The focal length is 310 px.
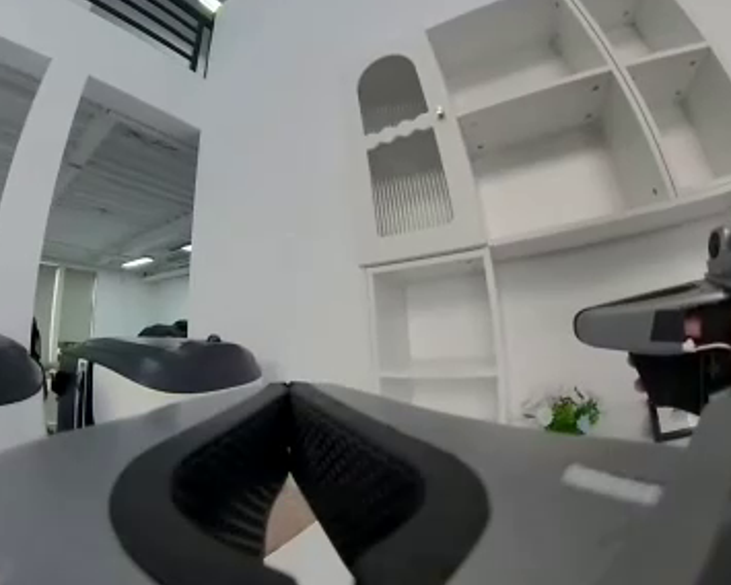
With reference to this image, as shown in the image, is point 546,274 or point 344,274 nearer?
point 546,274

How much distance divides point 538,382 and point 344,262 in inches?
26.62

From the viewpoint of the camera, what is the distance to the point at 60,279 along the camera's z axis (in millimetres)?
4352

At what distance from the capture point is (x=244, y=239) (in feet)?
4.295

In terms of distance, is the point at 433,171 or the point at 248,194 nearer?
the point at 433,171

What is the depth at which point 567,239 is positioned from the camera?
673mm

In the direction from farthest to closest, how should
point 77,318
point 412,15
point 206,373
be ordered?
point 77,318, point 412,15, point 206,373

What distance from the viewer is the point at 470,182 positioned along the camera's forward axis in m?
0.650

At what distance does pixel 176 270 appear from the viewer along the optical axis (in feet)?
17.256

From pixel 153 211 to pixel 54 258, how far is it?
3.301 meters

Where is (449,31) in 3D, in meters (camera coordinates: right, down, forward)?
(0.285, -0.725, 0.717)

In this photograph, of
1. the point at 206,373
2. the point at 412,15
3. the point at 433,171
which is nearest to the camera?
the point at 433,171

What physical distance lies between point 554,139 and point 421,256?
1.834ft

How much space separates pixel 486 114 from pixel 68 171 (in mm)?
2996

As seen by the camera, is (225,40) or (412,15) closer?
(412,15)

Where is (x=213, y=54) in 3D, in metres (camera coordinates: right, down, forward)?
(-1.050, -1.737, 1.660)

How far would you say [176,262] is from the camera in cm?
492.0

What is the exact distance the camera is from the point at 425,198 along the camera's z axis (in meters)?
0.698

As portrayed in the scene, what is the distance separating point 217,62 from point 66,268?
5.899 m

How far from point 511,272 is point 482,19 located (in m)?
0.717

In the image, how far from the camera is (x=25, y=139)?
0.696 metres

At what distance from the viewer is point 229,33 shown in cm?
159.1

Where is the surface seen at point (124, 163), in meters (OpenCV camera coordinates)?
(-2.146, -1.120, 2.086)
